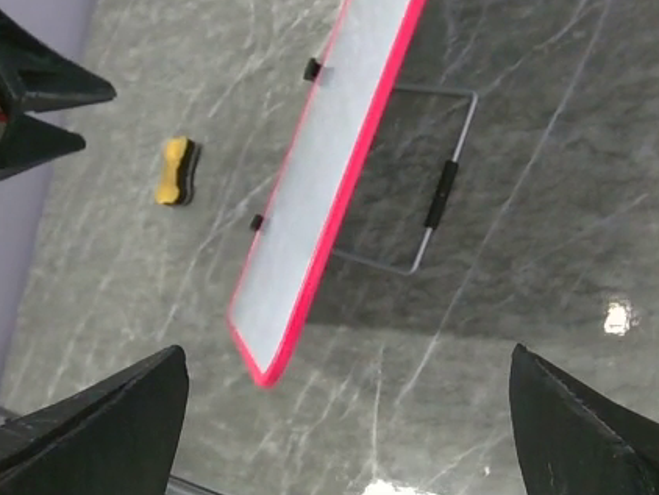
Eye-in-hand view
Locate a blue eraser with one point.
not in view
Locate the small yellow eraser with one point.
(177, 172)
